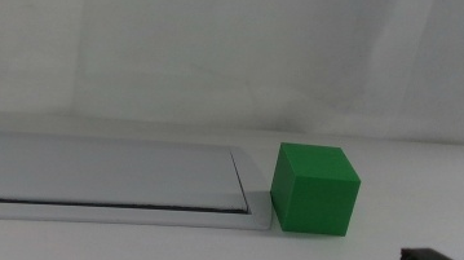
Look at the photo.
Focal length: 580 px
### the small matte green cube, width
Give it in cm. A rough figure will do.
7 cm

### Can you tell how far the small matte green cube is from the camera (cm)? A rough figure will do.
43 cm

